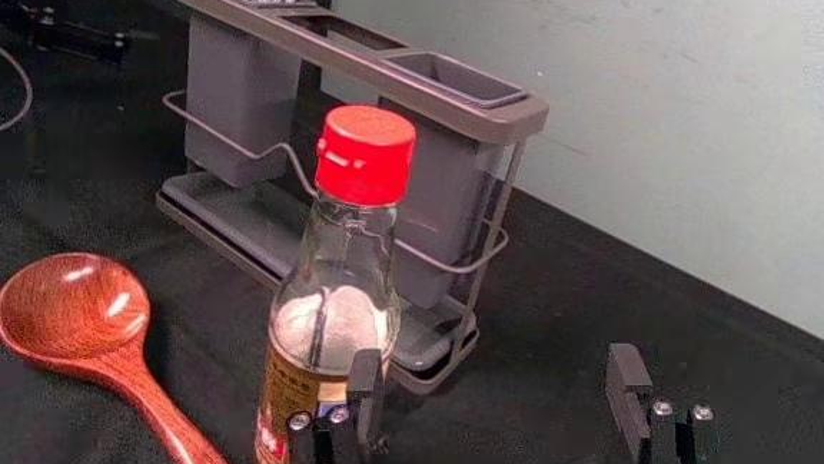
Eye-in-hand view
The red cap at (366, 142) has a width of 3 centimetres.
